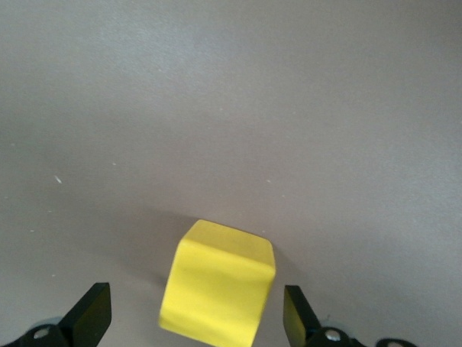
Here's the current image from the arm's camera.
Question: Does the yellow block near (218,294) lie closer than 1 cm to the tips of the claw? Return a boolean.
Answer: False

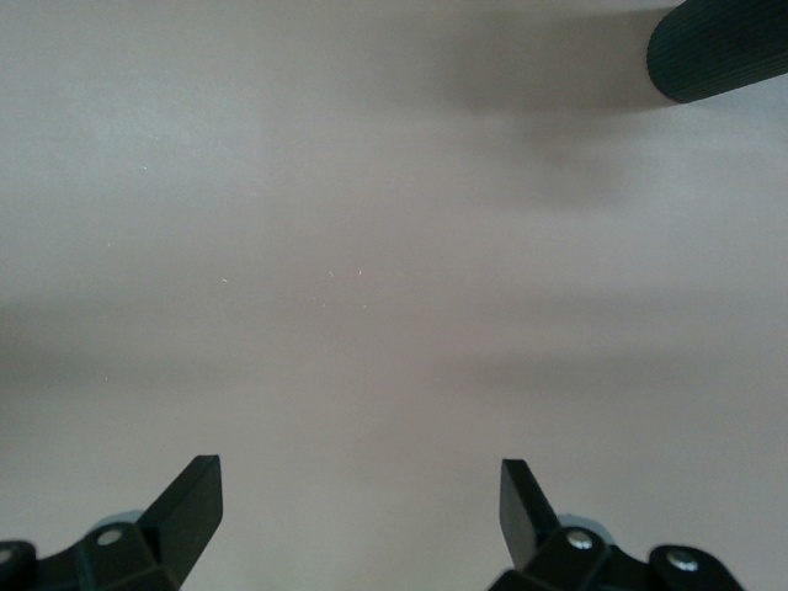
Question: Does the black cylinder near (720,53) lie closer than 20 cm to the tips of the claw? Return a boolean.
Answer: False

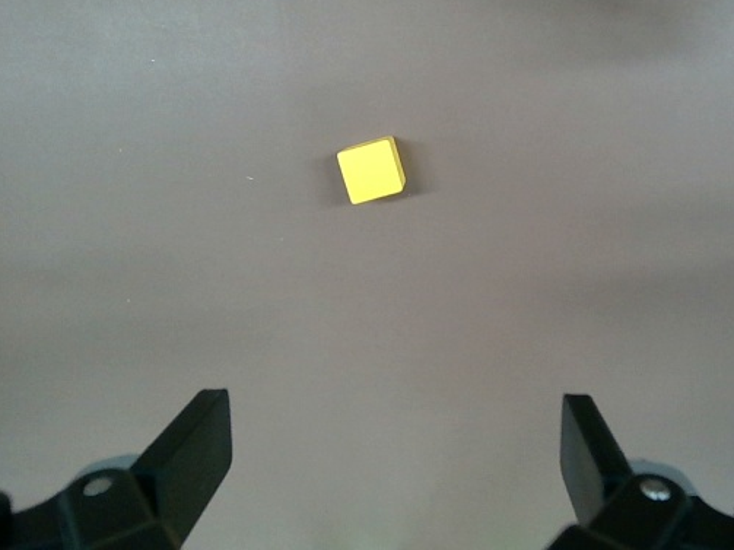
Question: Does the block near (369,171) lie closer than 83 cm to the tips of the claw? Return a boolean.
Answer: True

